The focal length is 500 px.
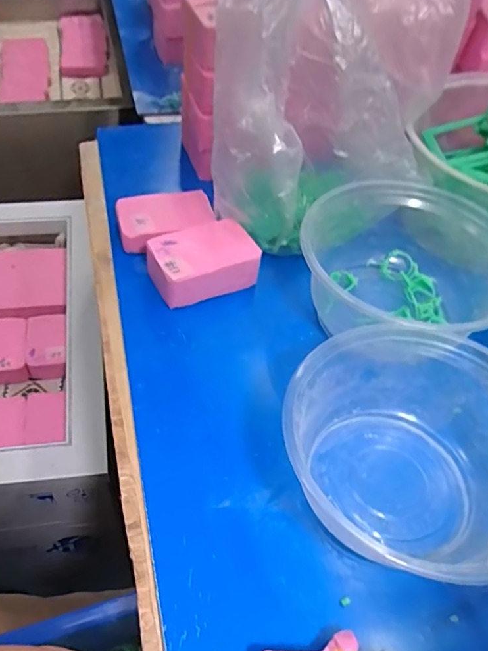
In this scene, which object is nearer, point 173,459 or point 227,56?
point 173,459

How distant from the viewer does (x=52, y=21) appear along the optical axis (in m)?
0.952

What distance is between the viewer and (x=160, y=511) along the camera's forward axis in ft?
0.830

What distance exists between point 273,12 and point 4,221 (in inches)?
19.06

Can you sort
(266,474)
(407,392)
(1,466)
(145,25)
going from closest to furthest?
(266,474)
(407,392)
(1,466)
(145,25)

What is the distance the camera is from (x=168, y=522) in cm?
24.9

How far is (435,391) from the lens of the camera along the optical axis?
0.297 m

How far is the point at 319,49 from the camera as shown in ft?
1.093

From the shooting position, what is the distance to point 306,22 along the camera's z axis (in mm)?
323

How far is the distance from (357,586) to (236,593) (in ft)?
0.201

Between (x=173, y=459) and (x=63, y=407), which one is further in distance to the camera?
(x=63, y=407)

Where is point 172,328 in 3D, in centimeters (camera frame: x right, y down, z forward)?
(-5.1, 0.5, 34.6)

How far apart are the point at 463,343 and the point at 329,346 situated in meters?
0.074

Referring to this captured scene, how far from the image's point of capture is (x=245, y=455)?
0.284 meters

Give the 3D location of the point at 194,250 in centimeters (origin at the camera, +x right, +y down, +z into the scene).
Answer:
(-3.6, -4.7, 35.8)

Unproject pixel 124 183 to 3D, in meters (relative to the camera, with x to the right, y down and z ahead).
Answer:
(-0.105, -0.115, 0.450)

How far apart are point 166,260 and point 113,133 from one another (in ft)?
0.692

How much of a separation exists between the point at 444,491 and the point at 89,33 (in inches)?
37.50

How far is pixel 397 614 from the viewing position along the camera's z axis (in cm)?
23.4

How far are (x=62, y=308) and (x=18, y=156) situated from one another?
1.001 feet

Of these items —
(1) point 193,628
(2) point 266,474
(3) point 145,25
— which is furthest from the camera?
(3) point 145,25

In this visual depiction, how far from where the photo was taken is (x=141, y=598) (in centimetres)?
22.4

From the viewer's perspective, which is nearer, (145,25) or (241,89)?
(241,89)
